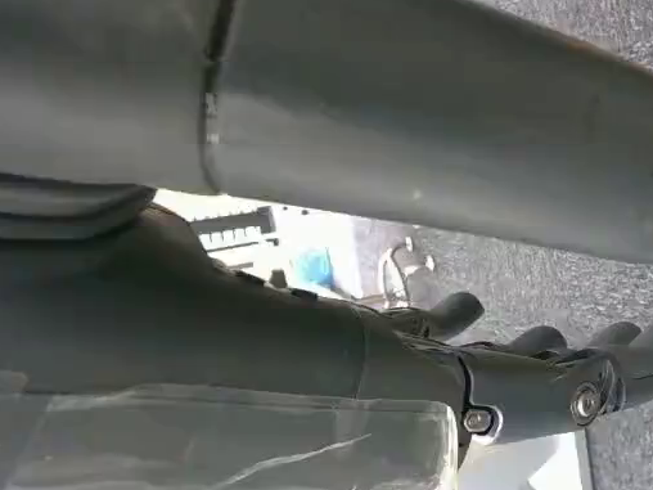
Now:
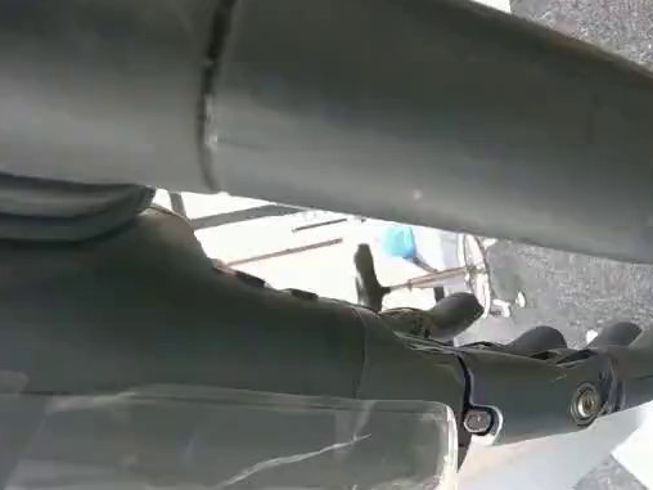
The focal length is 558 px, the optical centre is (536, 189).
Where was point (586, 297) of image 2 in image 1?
[506, 325]
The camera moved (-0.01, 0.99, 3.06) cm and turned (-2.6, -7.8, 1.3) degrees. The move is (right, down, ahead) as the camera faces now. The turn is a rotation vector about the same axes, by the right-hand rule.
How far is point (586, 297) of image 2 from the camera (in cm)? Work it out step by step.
In image 1: (506, 325)
Lens distortion: small
Without the rotation = (506, 325) rotated by (2.6, 7.8, -1.3) degrees = (585, 298)
Shift in x = 585 - 586 = -1 px, too small to triangulate
Depth by eye ~ 127.6 cm
